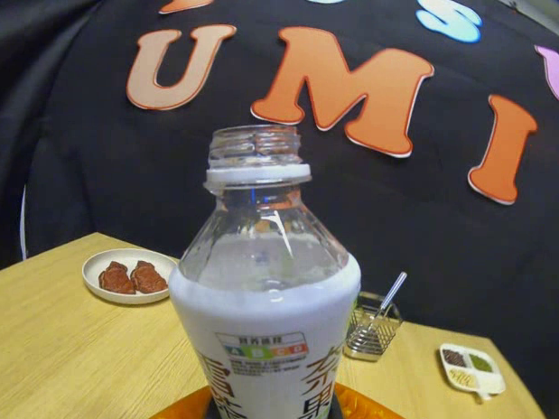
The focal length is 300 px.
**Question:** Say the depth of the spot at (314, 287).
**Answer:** roughly 7.3 centimeters

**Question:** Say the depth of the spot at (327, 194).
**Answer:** roughly 62.3 centimeters

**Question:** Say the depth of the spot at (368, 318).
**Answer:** roughly 42.4 centimeters

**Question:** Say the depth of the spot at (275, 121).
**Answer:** roughly 62.9 centimeters

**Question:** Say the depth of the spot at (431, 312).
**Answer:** roughly 60.4 centimeters

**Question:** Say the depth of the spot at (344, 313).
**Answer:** roughly 7.8 centimeters

